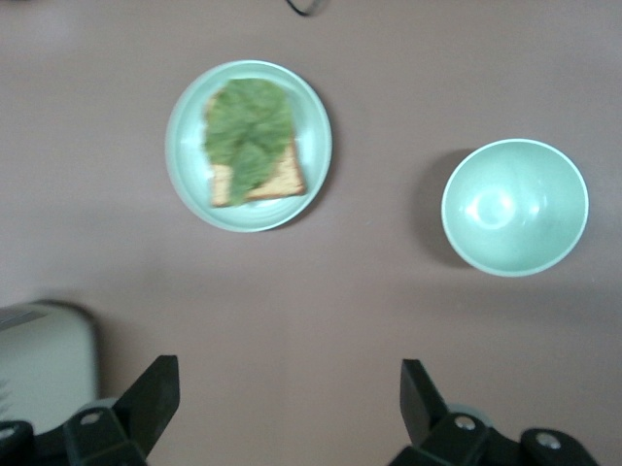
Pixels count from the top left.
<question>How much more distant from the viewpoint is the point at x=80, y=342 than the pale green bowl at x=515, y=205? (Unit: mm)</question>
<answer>about 85mm</answer>
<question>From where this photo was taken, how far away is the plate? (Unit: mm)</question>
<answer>about 463mm</answer>
